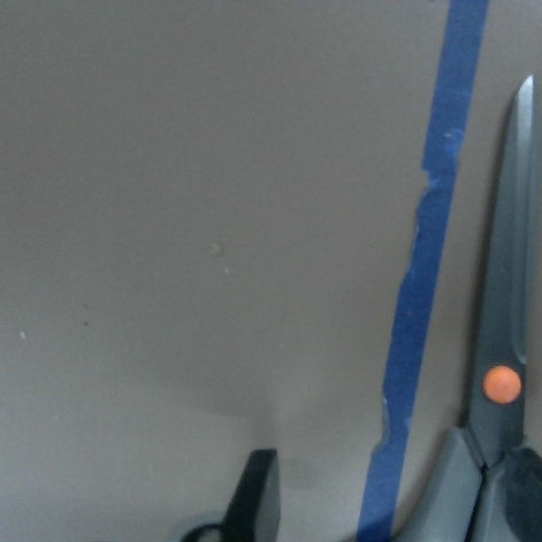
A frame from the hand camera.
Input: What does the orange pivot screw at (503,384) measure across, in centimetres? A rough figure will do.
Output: 1cm
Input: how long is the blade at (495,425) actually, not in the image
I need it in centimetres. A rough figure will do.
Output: 10cm
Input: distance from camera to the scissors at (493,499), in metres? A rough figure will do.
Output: 0.15m
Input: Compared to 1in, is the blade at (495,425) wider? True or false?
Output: false
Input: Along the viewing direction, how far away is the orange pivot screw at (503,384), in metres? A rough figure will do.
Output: 0.15m
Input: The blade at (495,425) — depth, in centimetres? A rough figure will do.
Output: 15cm
